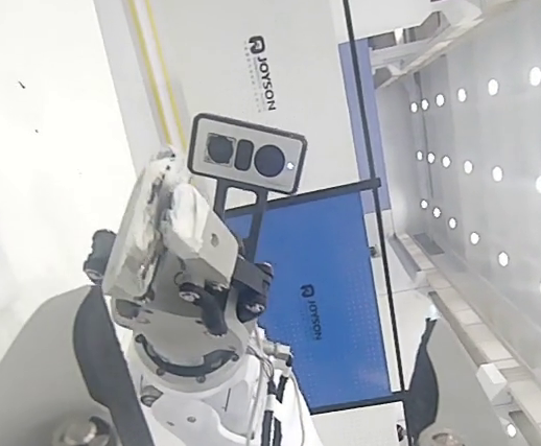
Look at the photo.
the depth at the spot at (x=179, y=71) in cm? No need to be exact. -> 317 cm.
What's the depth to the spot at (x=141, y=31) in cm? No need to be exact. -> 309 cm.
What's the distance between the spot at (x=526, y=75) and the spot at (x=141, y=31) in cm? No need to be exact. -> 527 cm.
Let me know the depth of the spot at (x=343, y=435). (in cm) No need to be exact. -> 356 cm.
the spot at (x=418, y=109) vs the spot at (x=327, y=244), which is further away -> The spot at (x=418, y=109).
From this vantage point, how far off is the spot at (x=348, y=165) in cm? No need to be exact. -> 315 cm.
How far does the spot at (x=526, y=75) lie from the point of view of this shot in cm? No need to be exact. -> 653 cm.
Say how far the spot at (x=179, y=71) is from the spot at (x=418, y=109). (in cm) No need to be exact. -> 586 cm.
